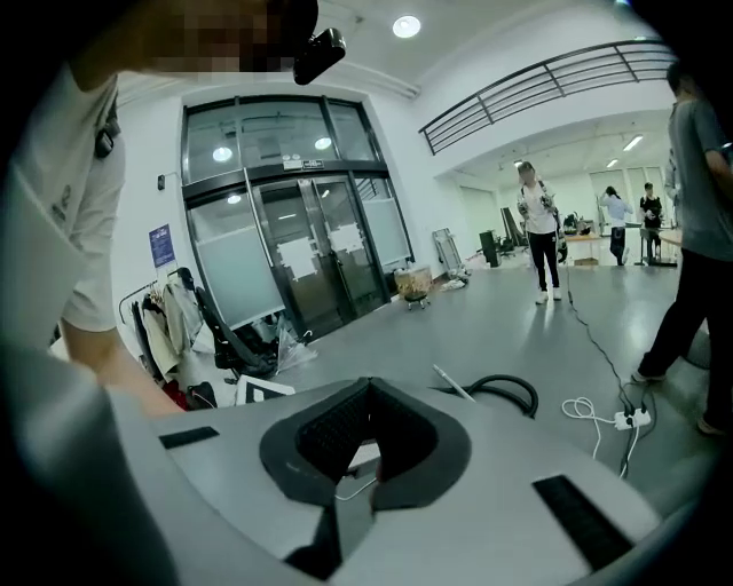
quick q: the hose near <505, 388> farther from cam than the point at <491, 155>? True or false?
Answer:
False.
